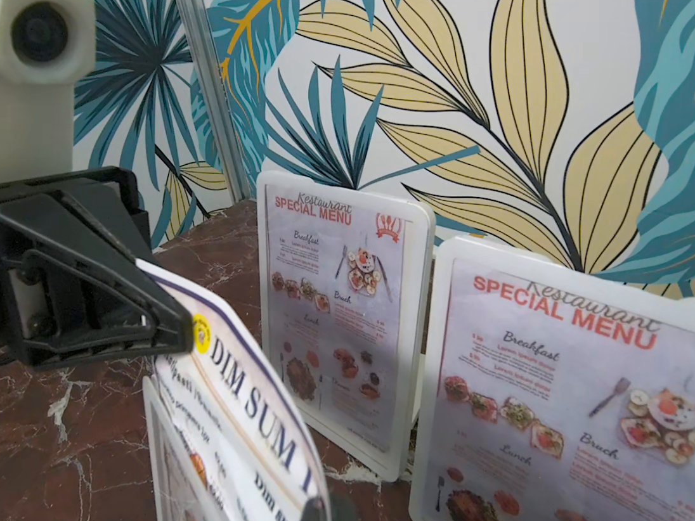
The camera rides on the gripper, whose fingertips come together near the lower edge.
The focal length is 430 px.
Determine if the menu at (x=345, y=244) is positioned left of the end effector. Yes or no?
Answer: no
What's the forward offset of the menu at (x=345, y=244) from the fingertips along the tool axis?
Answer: 23.9 cm
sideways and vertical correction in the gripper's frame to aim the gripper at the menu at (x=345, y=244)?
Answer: right by 1.3 cm, down by 3.9 cm
